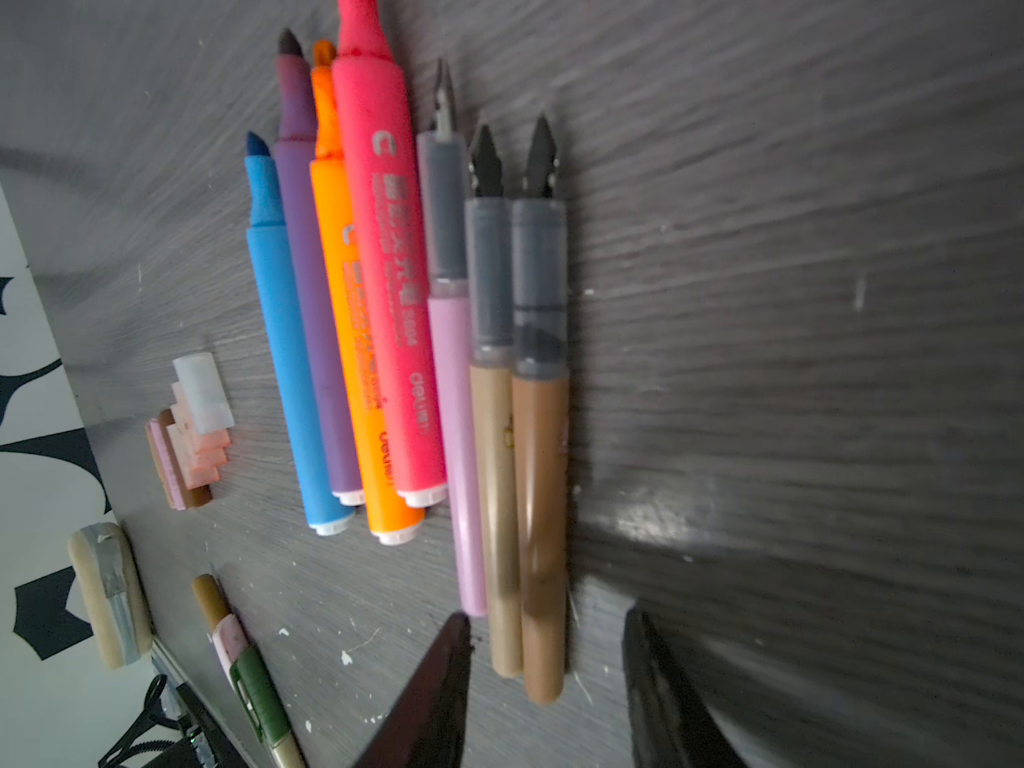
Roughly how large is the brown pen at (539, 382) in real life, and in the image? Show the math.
Real size ≈ 12.2 cm
Edge pixels: (537, 120), (543, 703)
Apparent size = √((543 - 537)² + (703 - 120)²) = 583 px
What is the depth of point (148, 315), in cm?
25.9
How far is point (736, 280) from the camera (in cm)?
6.8
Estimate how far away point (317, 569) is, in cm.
19.3
